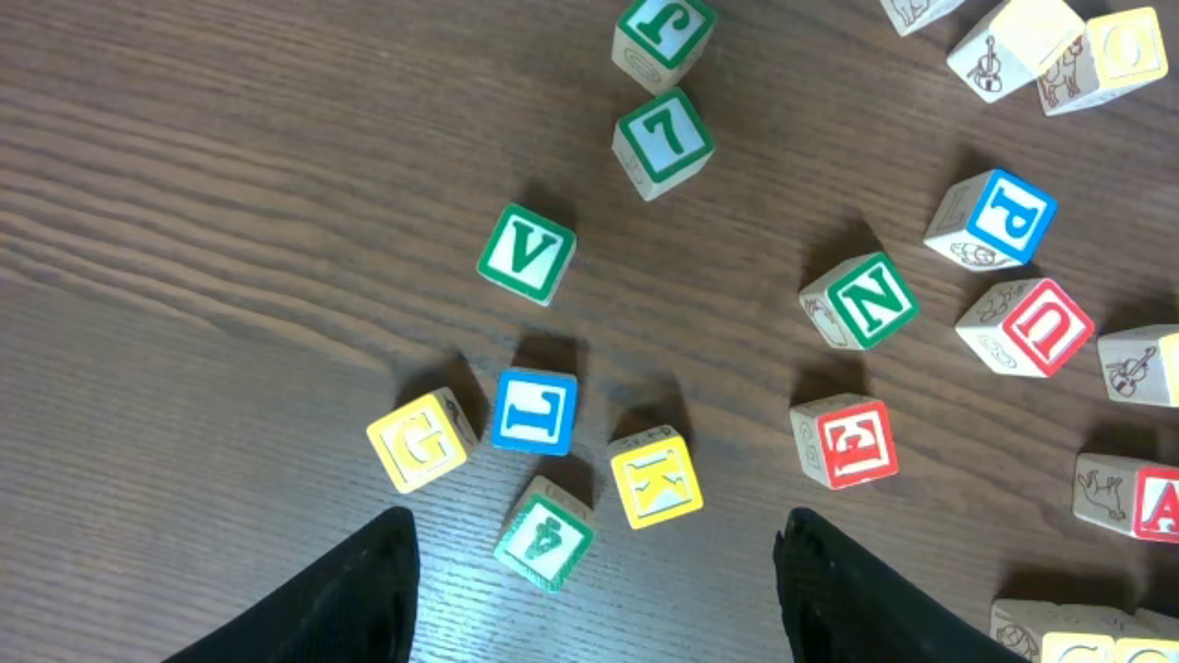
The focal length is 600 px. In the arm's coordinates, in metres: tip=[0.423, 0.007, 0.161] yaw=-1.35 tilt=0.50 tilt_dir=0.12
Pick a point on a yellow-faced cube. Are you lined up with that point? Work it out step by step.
Yellow-faced cube: pixel (424, 439)
Spot straight below the gripper: (571, 433)
Offset right in the picture ≈ -0.057 m
Offset up in the picture ≈ -0.002 m
Picture right, in the arm's axes = (cos(yaw), sin(yaw)) = (cos(-1.35), sin(-1.35)) = (0.219, -0.976)
Picture up, in the arm's axes = (-sin(yaw), cos(yaw)) = (0.976, 0.219)
Move = offset right × picture right + offset up × picture up = -0.057 × (0.219, -0.976) + (-0.002) × (0.976, 0.219) = (-0.014, 0.055) m
Goal = tip + move = (0.423, 0.007) + (-0.014, 0.055) = (0.409, 0.062) m
Length of the move = √((-0.014)² + 0.055²) = 0.057 m
Lined up (within 0.02 m)? 0.057 ≥ 0.02, so no
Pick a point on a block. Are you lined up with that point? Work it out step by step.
Block: pixel (665, 146)
Spot straight below the gripper: (571, 433)
Offset right in the picture ≈ 0.036 m
Offset up in the picture ≈ 0.113 m
Picture right, in the arm's axes = (cos(yaw), sin(yaw)) = (cos(-1.35), sin(-1.35)) = (0.219, -0.976)
Picture up, in the arm's axes = (-sin(yaw), cos(yaw)) = (0.976, 0.219)
Move = offset right × picture right + offset up × picture up = 0.036 × (0.219, -0.976) + 0.113 × (0.976, 0.219) = (0.118, -0.010) m
Goal = tip + move = (0.423, 0.007) + (0.118, -0.010) = (0.541, -0.003) m
Length of the move = √(0.118² + (-0.010)²) = 0.118 m
Lined up (within 0.02 m)? 0.118 ≥ 0.02, so no
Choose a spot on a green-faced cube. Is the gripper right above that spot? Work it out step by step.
Green-faced cube: pixel (861, 304)
Spot straight below the gripper: (571, 433)
Offset right in the picture ≈ 0.114 m
Offset up in the picture ≈ 0.052 m
Picture right, in the arm's axes = (cos(yaw), sin(yaw)) = (cos(-1.35), sin(-1.35)) = (0.219, -0.976)
Picture up, in the arm's axes = (-sin(yaw), cos(yaw)) = (0.976, 0.219)
Move = offset right × picture right + offset up × picture up = 0.114 × (0.219, -0.976) + 0.052 × (0.976, 0.219) = (0.076, -0.100) m
Goal = tip + move = (0.423, 0.007) + (0.076, -0.100) = (0.499, -0.093) m
Length of the move = √(0.076² + (-0.100)²) = 0.126 m
Lined up (within 0.02 m)? 0.126 ≥ 0.02, so no
